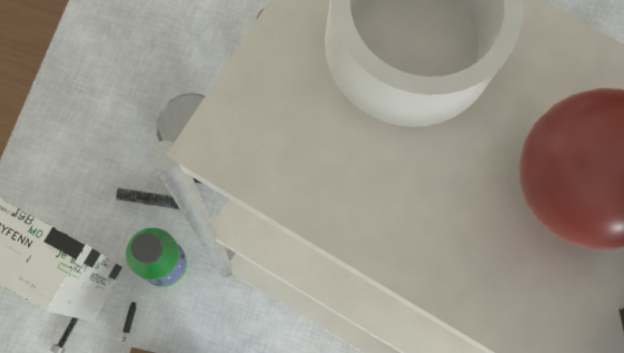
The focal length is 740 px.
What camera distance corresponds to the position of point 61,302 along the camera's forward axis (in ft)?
2.269

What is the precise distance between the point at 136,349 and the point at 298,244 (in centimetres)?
29.4

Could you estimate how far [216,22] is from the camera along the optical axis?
931 mm

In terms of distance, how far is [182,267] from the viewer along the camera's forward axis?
828mm

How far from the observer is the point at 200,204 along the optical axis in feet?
1.616

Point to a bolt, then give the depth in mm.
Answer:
(62,341), 817 mm

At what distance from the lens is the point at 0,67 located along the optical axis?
174.9 centimetres

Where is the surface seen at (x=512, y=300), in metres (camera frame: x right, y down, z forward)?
(0.103, 0.064, 0.378)

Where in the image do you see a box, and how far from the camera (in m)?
(40, 262), 0.674 m

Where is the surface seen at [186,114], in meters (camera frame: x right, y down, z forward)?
(-0.133, -0.066, 0.784)

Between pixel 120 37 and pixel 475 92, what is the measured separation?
0.646 meters

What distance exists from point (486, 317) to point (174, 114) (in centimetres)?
49.1

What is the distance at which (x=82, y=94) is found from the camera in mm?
900

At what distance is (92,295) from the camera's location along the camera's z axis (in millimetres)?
779

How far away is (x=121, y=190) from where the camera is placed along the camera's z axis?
2.798 feet
